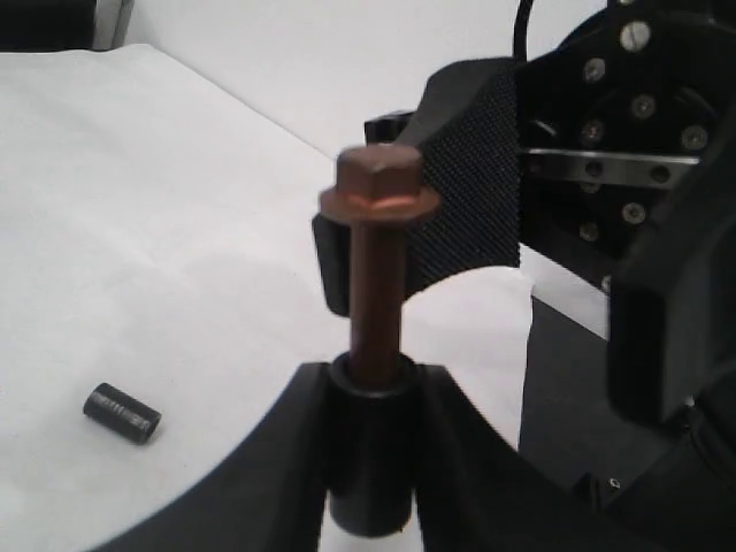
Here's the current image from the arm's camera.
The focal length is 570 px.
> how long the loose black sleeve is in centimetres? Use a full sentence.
At its longest, the loose black sleeve measures roughly 3.5 centimetres.
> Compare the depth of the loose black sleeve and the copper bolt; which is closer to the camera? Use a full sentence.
Looking at the loose black sleeve and the copper bolt, the camera sits closer to the copper bolt.
